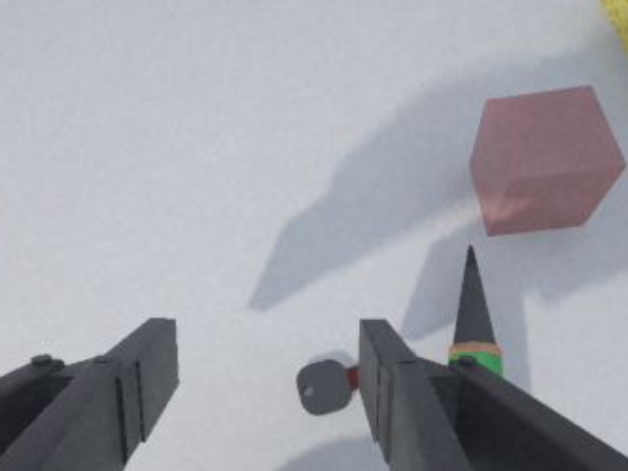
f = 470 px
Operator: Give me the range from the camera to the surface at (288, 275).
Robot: about 20.1cm
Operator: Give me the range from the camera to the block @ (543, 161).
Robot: about 16.8cm
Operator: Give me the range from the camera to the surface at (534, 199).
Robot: about 17.7cm
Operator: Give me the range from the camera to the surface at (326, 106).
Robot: about 24.9cm
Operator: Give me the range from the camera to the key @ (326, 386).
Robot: about 17.1cm
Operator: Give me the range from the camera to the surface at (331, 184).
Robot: about 22.3cm
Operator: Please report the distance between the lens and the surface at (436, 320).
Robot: about 18.3cm
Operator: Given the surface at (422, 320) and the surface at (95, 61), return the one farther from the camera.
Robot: the surface at (95, 61)
